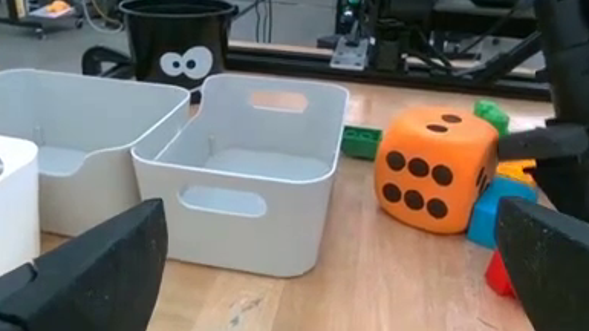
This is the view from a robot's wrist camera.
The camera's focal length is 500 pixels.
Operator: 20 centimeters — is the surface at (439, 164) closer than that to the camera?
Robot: No.
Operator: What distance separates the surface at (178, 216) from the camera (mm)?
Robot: The camera is 336 millimeters from the surface at (178, 216).
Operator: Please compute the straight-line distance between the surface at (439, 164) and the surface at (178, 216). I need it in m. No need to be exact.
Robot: Just about 0.20 meters.
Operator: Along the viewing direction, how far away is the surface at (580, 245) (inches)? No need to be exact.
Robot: Approximately 3 inches.
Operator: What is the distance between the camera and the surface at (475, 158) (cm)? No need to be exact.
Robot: I'd estimate 38 centimeters.
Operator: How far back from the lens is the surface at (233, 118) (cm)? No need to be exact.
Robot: The camera is 49 centimeters from the surface at (233, 118).
